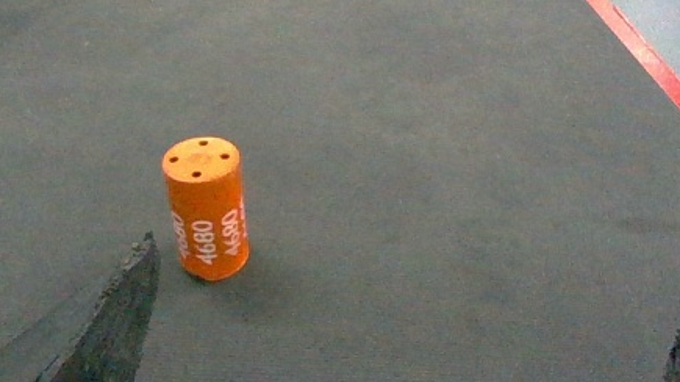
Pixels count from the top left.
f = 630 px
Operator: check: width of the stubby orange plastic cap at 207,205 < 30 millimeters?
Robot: No.
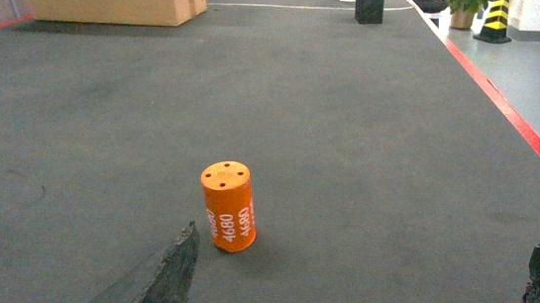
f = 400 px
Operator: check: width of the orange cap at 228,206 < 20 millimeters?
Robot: No.
